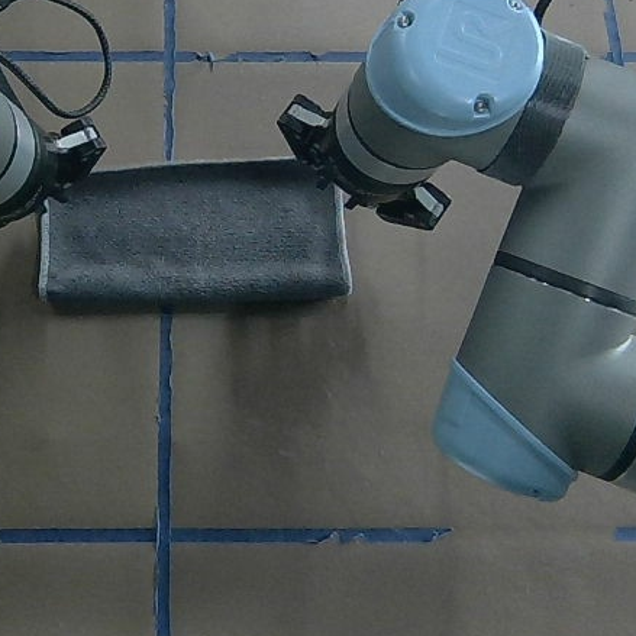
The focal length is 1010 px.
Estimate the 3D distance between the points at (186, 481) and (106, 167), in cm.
26.3
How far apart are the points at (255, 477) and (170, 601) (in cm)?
10.9
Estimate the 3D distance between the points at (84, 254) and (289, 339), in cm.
17.8
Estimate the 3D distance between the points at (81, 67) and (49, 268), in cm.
18.7
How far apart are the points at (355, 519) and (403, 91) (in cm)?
40.4
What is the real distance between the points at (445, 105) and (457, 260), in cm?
38.6
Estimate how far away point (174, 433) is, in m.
0.79
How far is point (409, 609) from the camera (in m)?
0.74
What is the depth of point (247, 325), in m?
0.81
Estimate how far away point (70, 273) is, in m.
0.81
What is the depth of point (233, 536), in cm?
75.9
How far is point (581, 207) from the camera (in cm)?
49.6
